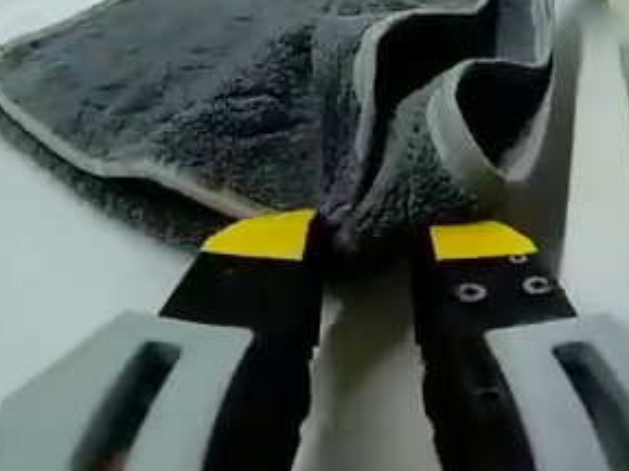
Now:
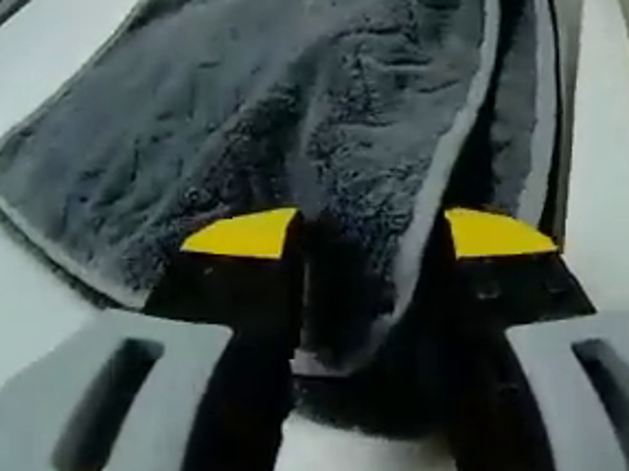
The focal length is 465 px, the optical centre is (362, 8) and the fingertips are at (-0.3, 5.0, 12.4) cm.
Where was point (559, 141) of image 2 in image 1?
[545, 149]
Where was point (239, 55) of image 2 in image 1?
[275, 16]
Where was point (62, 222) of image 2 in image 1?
[75, 121]
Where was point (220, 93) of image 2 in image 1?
[255, 42]
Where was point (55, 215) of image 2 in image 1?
[68, 115]
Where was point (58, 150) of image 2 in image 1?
[71, 64]
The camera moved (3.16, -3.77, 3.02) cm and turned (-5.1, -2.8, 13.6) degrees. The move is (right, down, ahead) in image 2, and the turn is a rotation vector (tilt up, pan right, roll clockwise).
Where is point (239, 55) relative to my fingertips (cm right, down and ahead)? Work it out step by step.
Same point in image 1: (275, 16)
Lens distortion: small
Corrected for the turn = (275, 16) rotated by (5.1, 2.8, -13.6) degrees = (297, -8)
Disparity in y = -8 - 55 = -63 px
Pixels from centre = -8 - 8 = -16 px
Depth = (focal length * move down - pixels from centre * move ahead) / disparity = (465 * (-3.77) - (-16) * 3.02) / (-63) = (-1753.05 - (-48.32)) / (-63) = -1704.73 / (-63) = 27.1 cm
Right of the camera: about -7.3 cm
Down from the camera: about 2.8 cm
From the fingertips = (right, down, depth) - fingertips = (-7.3, 2.8, 27.1) - (-0.3, 5.0, 12.4) = (-7.0, -2.2, 14.7) cm
Between the fingers? no
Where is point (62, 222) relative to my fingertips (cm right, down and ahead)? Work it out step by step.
Same point in image 1: (75, 121)
Lens distortion: too large to triangulate
Estimated depth: about 18.6 cm
Right of the camera: about -15.7 cm
Down from the camera: about 11.2 cm
From the fingertips = (right, down, depth) - fingertips = (-15.7, 11.2, 18.6) - (-0.3, 5.0, 12.4) = (-15.4, 6.2, 6.2) cm
Between the fingers? no
